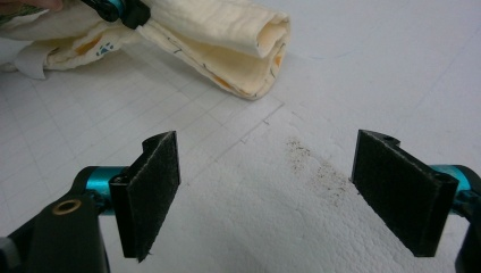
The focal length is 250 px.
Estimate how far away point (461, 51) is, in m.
0.212
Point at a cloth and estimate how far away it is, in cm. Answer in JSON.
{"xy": [226, 35], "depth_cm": 16.9}
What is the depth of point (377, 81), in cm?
20.0
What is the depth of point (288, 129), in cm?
17.8
